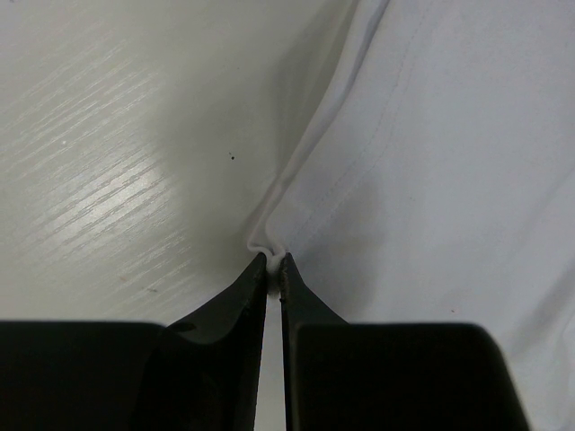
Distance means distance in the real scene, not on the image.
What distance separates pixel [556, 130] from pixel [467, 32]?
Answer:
approximately 6.2 centimetres
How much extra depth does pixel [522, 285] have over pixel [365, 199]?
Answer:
approximately 3.1 centimetres
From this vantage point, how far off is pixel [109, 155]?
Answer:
approximately 12.5 centimetres
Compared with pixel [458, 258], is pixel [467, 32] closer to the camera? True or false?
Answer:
true
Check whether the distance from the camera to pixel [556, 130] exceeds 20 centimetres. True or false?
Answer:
false
